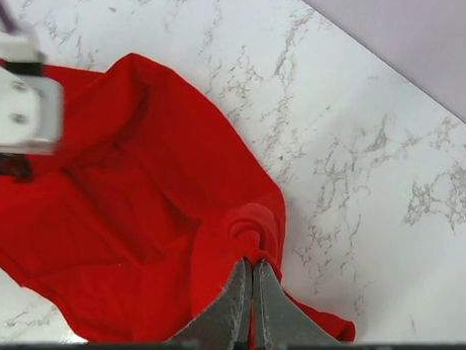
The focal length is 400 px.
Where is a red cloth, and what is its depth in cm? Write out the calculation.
Pixel: (131, 225)
Edges: (44, 295), (217, 110)
Size in the image = sqrt((217 - 44)^2 + (295 - 110)^2) = 253 px
Physical size: about 27.2 cm
Distance from the camera = focal length * physical size / size in the image = 400 * 27.2 / 253 = 43.0 cm
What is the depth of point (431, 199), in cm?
42.9
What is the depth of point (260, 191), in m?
0.42
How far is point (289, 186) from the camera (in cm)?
43.7
